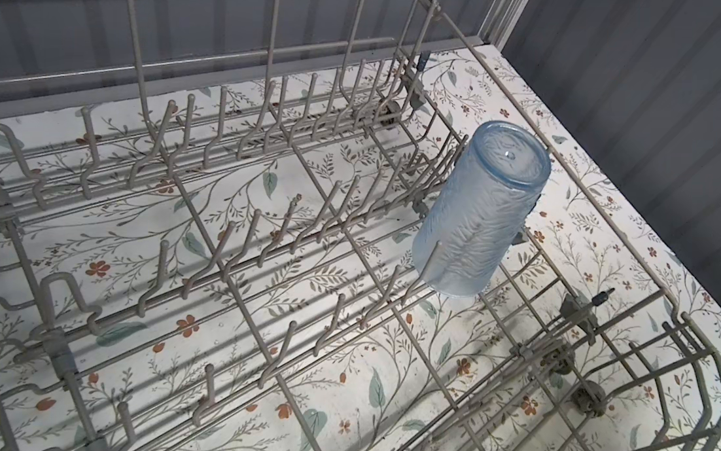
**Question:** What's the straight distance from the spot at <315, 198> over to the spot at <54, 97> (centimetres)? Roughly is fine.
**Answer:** 25 cm.

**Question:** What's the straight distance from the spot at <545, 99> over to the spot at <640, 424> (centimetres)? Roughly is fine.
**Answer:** 53 cm.

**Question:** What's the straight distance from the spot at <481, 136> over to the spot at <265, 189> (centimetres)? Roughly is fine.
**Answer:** 24 cm.

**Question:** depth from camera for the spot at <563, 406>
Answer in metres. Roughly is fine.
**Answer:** 0.41 m.

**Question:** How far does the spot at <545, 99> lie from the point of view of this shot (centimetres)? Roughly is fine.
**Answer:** 75 cm.

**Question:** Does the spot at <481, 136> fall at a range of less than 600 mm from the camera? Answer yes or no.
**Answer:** Yes.

